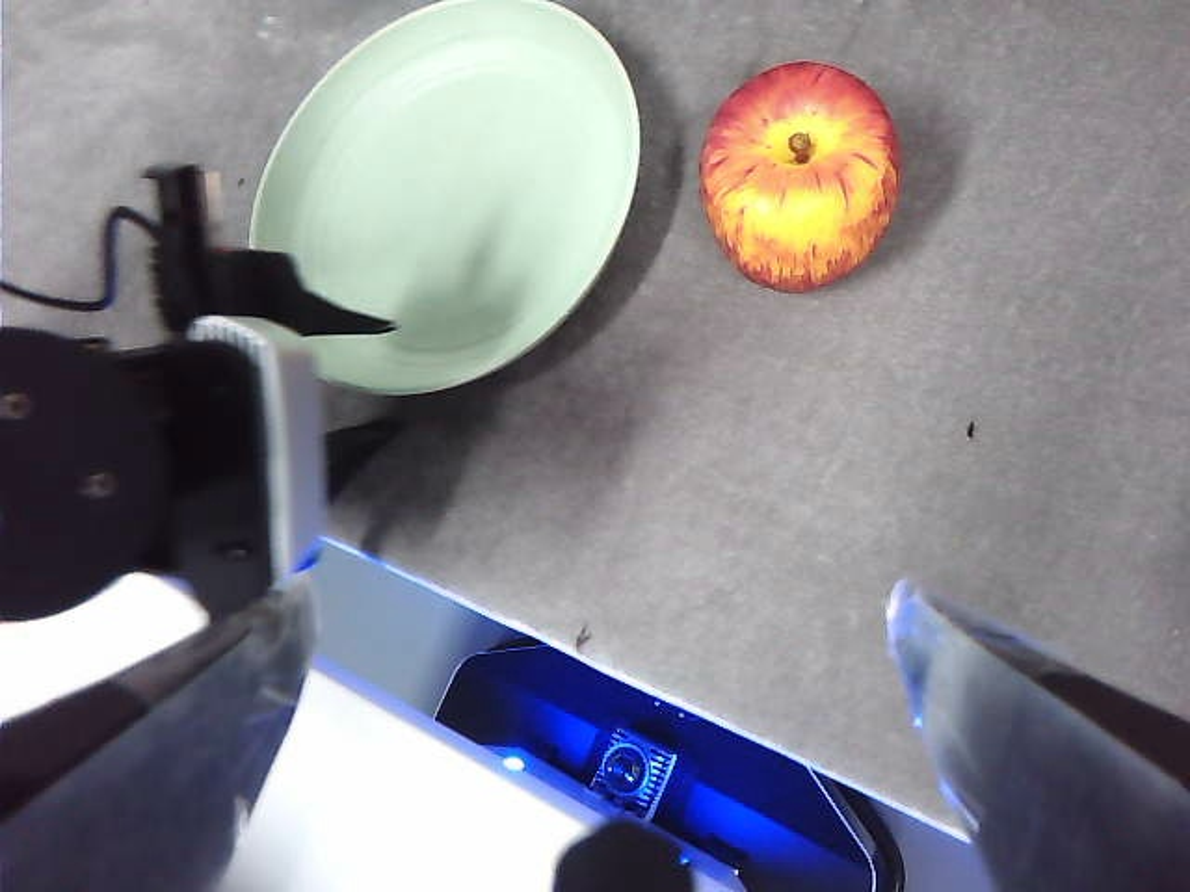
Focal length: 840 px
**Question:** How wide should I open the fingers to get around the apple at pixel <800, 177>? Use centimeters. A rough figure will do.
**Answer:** 7cm

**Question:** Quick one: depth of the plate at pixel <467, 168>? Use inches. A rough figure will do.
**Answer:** 16in

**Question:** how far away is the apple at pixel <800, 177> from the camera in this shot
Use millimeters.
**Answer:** 276mm

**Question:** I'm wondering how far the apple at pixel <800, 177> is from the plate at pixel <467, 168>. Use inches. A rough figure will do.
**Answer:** 8in

